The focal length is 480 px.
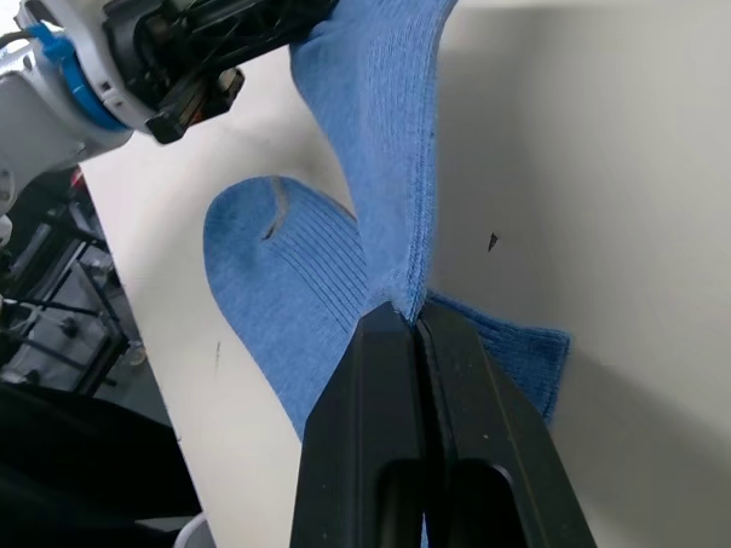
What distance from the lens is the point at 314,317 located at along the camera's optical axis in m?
0.191

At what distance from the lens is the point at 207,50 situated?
204 mm

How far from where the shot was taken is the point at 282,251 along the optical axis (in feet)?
0.719

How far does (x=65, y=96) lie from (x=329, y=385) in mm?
226

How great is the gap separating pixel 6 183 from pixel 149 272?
0.341 feet

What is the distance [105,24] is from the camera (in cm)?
19.6

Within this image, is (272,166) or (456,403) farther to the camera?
(272,166)

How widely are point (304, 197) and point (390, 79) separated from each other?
0.112 meters

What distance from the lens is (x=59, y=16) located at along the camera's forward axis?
190 millimetres

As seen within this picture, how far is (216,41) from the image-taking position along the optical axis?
0.202m

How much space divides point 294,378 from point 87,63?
161mm

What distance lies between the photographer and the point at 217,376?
9.40 inches

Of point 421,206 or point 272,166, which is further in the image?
point 272,166

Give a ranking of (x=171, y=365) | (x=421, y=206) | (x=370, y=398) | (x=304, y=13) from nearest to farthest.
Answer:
(x=370, y=398)
(x=421, y=206)
(x=304, y=13)
(x=171, y=365)

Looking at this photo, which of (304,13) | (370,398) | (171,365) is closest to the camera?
(370,398)

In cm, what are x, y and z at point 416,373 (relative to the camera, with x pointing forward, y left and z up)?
(7.3, -0.8, -1.5)

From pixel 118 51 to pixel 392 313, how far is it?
0.621ft

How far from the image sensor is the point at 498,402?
0.212 feet

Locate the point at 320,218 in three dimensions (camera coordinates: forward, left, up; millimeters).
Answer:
(215, 21, 25)

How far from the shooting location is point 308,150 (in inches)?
10.28

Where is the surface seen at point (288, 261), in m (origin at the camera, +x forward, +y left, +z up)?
(0.212, 0.035, 0.005)

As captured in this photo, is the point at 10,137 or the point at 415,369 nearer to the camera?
the point at 415,369
